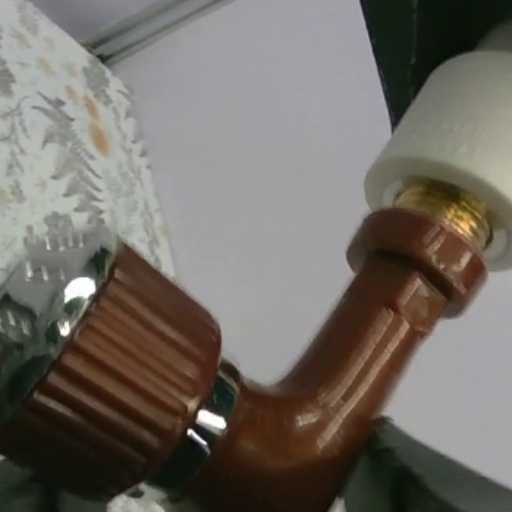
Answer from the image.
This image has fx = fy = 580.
<question>Does the end effector have to travel left to line up with the small white cylindrical pipe fitting at [490, 126]? (Y/N)</question>
<answer>N</answer>
<question>Which way must you shift to be aligned with the faucet at [93, 373]: left or right?</question>
<answer>left</answer>
<question>how far forward must the claw go to be level with the small white cylindrical pipe fitting at [490, 126]
I need it in cm.</question>
<answer>1.8 centimeters</answer>
